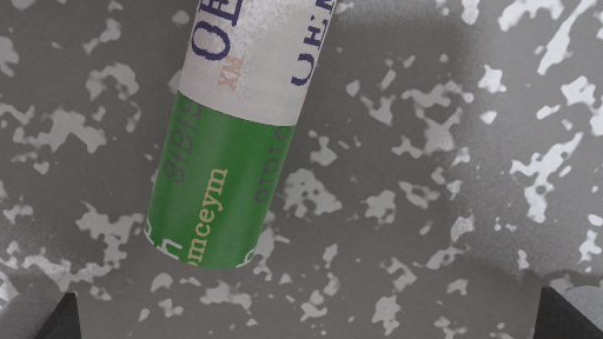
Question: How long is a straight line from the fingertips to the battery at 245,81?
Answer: roughly 50 mm

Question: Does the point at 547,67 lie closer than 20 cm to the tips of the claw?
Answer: yes

